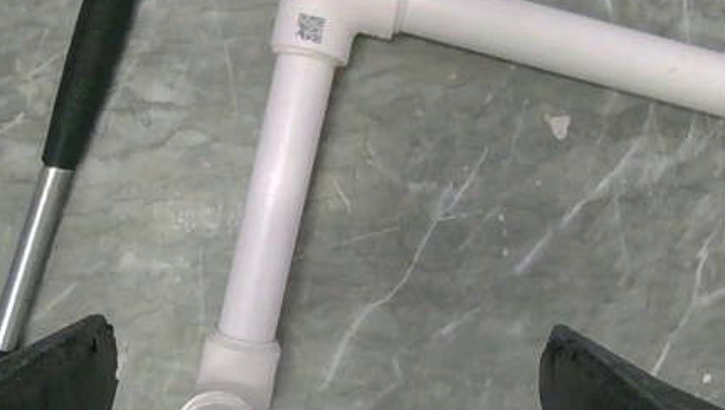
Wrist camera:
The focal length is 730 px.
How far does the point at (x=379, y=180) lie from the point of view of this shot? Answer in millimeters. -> 332 millimeters
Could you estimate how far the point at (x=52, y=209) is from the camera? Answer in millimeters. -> 326 millimeters
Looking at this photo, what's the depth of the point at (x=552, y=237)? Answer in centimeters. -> 33.2 centimeters
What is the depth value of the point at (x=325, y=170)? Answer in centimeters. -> 33.2 centimeters
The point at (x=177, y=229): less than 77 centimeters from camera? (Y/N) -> Y
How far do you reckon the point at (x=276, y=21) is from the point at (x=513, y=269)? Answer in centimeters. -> 15.1 centimeters
